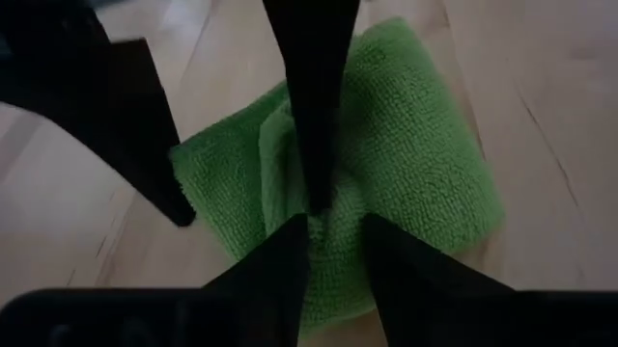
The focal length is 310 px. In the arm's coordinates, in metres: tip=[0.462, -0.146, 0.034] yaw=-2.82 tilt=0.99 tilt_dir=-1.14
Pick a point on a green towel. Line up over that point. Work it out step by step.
Green towel: pixel (412, 177)
Where the gripper would land: (340, 231)
Error right in the picture ≈ 0.028 m
Error up in the picture ≈ 0.017 m
Picture right, in the arm's axes = (cos(yaw), sin(yaw)) = (cos(-2.82), sin(-2.82)) = (-0.949, -0.316)
Picture up, in the arm's axes = (-sin(yaw), cos(yaw)) = (0.316, -0.949)
Move = error right × picture right + error up × picture up = 0.028 × (-0.949, -0.316) + 0.017 × (0.316, -0.949) = (-0.021, -0.025) m
Goal = tip + move = (0.462, -0.146) + (-0.021, -0.025) = (0.441, -0.171) m
Distance to move = √((-0.021)² + (-0.025)²) = 0.033 m
Lined up before moving (within 0.02 m)? 0.033 ≥ 0.02, so no
